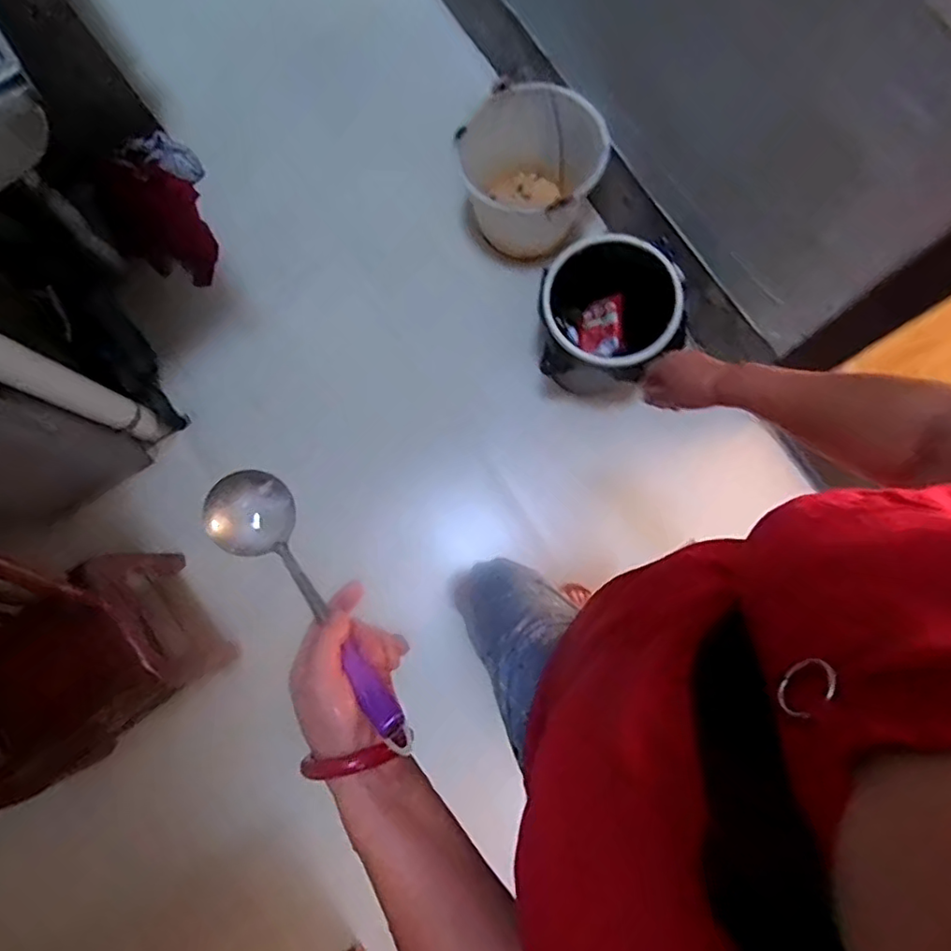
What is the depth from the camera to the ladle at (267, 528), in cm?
42.6
